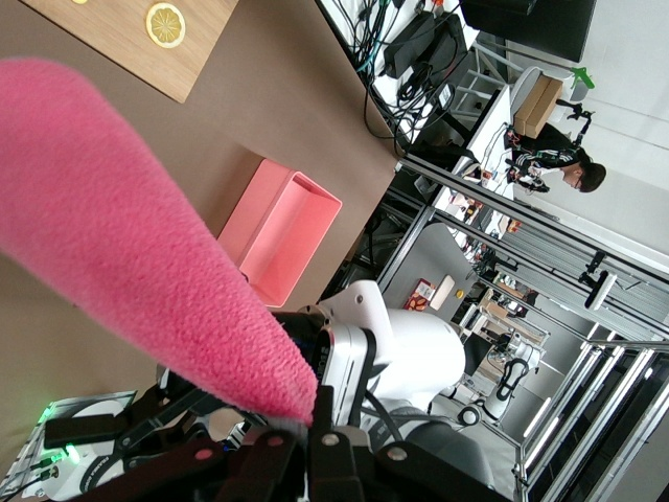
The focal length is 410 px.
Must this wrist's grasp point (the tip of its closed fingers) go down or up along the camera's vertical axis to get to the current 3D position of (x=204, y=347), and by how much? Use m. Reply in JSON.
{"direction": "up", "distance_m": 0.032}

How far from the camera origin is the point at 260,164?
0.887 m

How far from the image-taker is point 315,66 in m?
0.869

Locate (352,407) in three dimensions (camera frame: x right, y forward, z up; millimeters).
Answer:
(11, 302, -114)

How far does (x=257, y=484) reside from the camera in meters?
0.090

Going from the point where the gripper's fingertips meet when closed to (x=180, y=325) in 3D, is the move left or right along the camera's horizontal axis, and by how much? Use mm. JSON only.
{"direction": "left", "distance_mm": 42}

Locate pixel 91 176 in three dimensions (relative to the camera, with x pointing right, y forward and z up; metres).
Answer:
(-0.086, 0.141, 0.028)

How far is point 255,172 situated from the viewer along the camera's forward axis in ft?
2.919

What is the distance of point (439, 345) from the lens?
39.9cm

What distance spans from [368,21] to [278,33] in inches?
10.51

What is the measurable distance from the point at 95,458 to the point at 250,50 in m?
0.810

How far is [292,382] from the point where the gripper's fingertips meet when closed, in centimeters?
3.2

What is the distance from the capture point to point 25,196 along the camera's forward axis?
0.446 feet

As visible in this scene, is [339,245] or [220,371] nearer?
[220,371]

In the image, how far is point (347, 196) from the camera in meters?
1.260

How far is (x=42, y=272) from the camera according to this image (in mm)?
138

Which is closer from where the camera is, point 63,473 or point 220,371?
point 220,371

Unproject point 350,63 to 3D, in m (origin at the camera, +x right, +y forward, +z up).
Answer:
(0.030, 0.955, 0.454)

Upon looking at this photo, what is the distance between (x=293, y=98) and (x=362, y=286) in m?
0.648

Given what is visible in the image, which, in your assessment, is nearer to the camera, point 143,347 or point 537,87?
point 143,347

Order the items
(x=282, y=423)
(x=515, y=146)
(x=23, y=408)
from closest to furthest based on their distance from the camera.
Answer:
1. (x=282, y=423)
2. (x=23, y=408)
3. (x=515, y=146)

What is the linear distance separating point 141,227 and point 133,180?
0.066 ft

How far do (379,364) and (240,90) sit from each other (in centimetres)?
62.0

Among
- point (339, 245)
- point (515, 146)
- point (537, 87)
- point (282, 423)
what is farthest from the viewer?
point (515, 146)

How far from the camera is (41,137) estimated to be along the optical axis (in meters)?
0.142

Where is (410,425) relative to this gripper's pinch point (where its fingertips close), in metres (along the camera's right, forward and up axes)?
(0.078, 0.215, -0.098)

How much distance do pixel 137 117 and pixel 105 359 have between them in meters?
0.500
